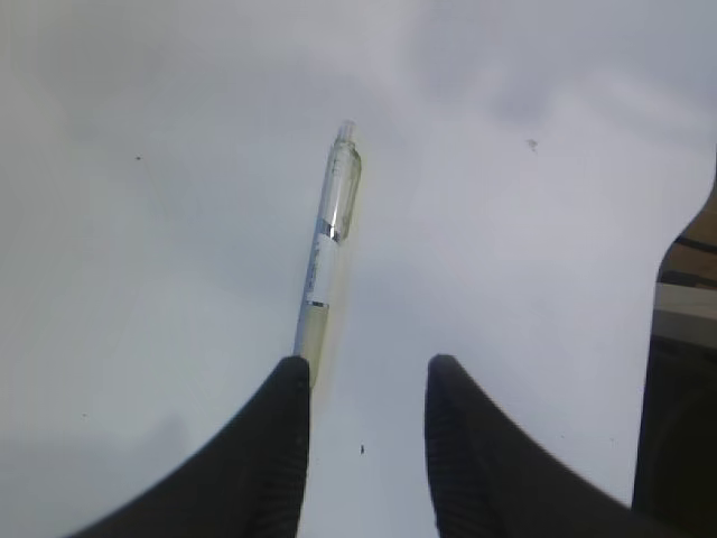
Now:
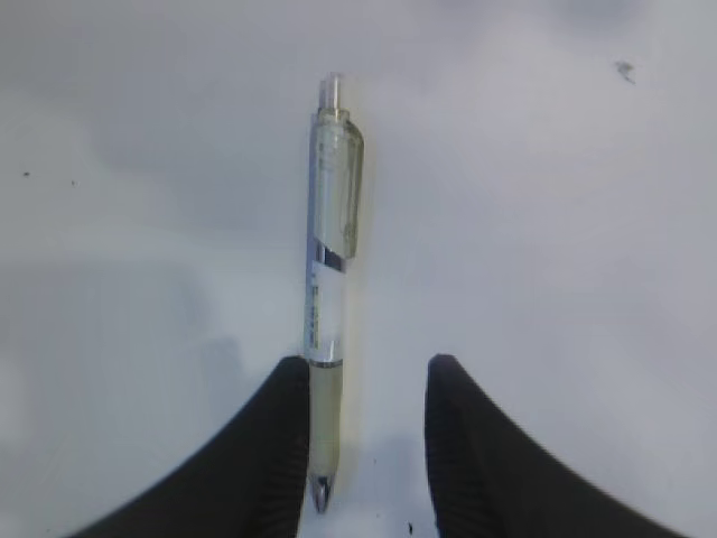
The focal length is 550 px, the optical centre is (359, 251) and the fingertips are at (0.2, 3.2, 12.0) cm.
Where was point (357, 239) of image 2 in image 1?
[349, 227]
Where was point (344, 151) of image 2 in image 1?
[349, 167]
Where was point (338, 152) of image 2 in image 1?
[346, 167]
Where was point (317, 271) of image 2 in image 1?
[321, 240]
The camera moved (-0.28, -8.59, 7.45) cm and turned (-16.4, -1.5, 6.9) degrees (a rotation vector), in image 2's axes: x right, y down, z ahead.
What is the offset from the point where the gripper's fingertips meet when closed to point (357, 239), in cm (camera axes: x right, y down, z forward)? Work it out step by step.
In image 1: (349, 227)
Lens distortion: small
With the camera's turn undone = (349, 227) rotated by (16.4, 1.5, -6.9) degrees = (350, 64)
Parallax in y = 64 - 239 = -175 px
Pixels from centre = 64 - 251 = -187 px
Depth = (focal length * move down - pixels from centre * move ahead) / parallax = (550 * (-8.59) - (-187) * 7.45) / (-175) = (-4724.5 - (-1393.15)) / (-175) = -3331.35 / (-175) = 19.0 cm
Right of the camera = (x - centre x) * depth / focal length = (357 - 359) * 19.0 / 550 = -0.1 cm
Down from the camera = (y - centre y) * depth / focal length = (239 - 251) * 19.0 / 550 = -0.4 cm
Offset = (right, down, depth) - fingertips = (-0.1, -0.4, 19.0) - (0.2, 3.2, 12.0) = (-0.3, -3.6, 7.0) cm
Between the fingers? no
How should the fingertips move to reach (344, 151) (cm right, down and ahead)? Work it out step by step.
In image 1: (349, 167)
Lens distortion: small
With the camera's turn undone = (349, 167) rotated by (16.4, 1.5, -6.9) degrees = (342, -5)
Parallax in y = -5 - 151 = -156 px
Pixels from centre = -5 - 251 = -256 px
Depth = (focal length * move down - pixels from centre * move ahead) / parallax = (550 * (-8.59) - (-256) * 7.45) / (-156) = (-4724.5 - (-1907.2)) / (-156) = -2817.3 / (-156) = 18.1 cm
Right of the camera = (x - centre x) * depth / focal length = (344 - 359) * 18.1 / 550 = -0.5 cm
Down from the camera = (y - centre y) * depth / focal length = (151 - 251) * 18.1 / 550 = -3.3 cm
Offset = (right, down, depth) - fingertips = (-0.5, -3.3, 18.1) - (0.2, 3.2, 12.0) = (-0.7, -6.5, 6.1) cm
Between the fingers? no
